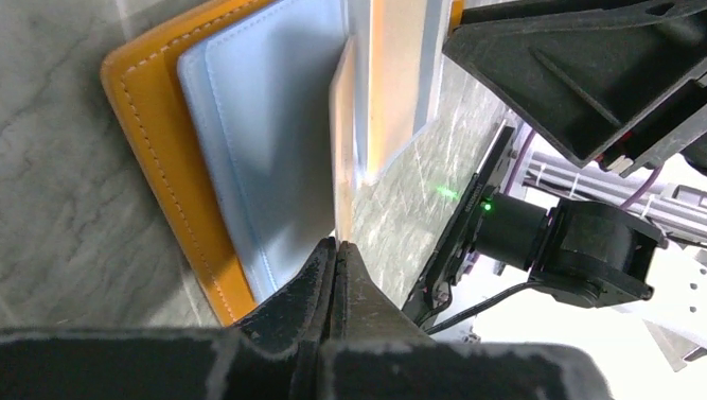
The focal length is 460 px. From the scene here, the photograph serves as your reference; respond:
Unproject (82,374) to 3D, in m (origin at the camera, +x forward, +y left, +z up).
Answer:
(0.032, 0.019, -0.012)

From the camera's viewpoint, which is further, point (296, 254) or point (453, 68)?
point (453, 68)

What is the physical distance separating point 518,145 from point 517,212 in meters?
0.15

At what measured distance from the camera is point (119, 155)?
100mm

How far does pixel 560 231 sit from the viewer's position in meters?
0.39

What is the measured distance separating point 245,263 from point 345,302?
0.195 feet

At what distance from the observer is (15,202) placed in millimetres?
85

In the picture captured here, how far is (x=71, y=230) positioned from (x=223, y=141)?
38 millimetres

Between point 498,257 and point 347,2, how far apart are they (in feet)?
1.10

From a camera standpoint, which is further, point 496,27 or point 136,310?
point 496,27

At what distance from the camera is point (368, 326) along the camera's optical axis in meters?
0.08

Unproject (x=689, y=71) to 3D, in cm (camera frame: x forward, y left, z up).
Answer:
(16.6, -12.5, 4.8)

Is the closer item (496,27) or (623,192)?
(496,27)

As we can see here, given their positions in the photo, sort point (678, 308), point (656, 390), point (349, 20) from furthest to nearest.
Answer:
1. point (656, 390)
2. point (678, 308)
3. point (349, 20)

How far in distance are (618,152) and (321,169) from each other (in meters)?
0.13

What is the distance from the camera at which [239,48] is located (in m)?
0.11

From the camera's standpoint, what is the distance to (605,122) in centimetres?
19.3

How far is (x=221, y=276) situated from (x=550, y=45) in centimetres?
15.7

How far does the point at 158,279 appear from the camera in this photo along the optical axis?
124 mm

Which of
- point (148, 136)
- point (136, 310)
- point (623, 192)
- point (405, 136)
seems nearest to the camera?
point (148, 136)

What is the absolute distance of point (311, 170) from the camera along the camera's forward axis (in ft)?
0.52

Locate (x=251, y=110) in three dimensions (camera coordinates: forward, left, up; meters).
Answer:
(0.119, 0.026, 0.023)

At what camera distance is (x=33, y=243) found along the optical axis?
0.09 metres
